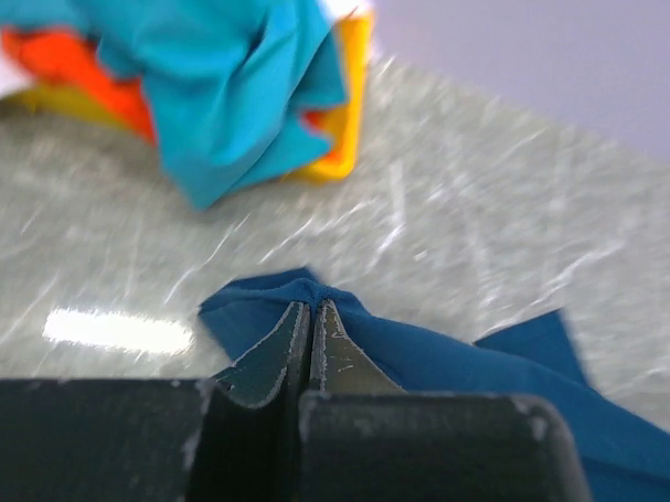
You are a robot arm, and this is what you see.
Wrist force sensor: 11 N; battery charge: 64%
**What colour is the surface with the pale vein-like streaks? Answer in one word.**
Grey

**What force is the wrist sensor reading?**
The wrist force sensor is reading 11 N.

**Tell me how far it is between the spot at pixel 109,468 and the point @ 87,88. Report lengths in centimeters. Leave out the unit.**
38.0

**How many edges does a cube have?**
A cube has 12 edges.

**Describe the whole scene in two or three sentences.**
A dark two-fingered gripper at the bottom holds a fold of dark blue cloth over a shiny grey surface with white streaks. At the upper left, blurry teal and orange material hangs over something with a yellow edge. The upper right corner is a plain pale purple area, and a bright reflection shows on the left.

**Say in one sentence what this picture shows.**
A dark gripper is pinching a piece of dark blue fabric above a grey marbled surface, with more colourful fabric behind it.

